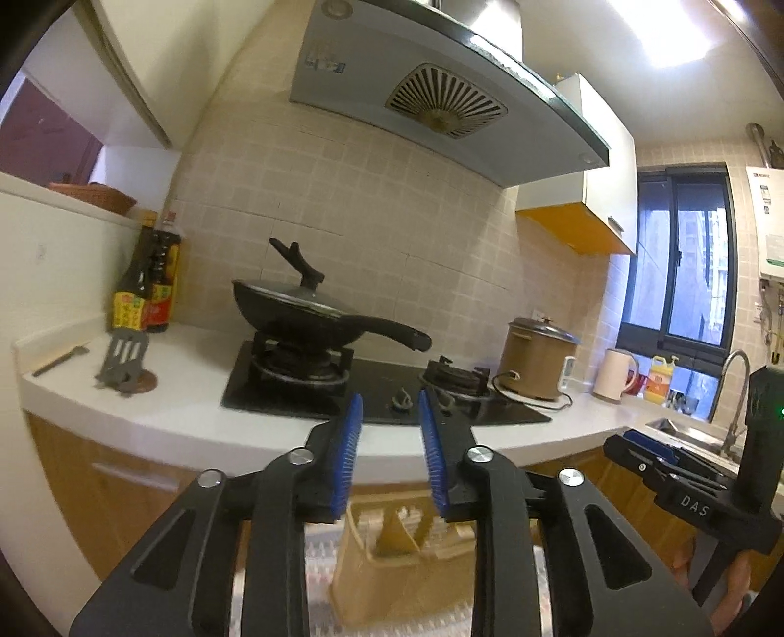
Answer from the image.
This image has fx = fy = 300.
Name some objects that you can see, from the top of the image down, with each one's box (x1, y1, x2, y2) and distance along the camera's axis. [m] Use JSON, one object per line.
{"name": "soy sauce bottle", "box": [147, 211, 182, 332], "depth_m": 0.566}
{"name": "black frying pan", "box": [233, 238, 432, 352], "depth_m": 0.503}
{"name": "brown electric pot", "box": [497, 318, 579, 400], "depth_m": 0.897}
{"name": "black gas stove", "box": [221, 334, 550, 426], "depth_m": 0.535}

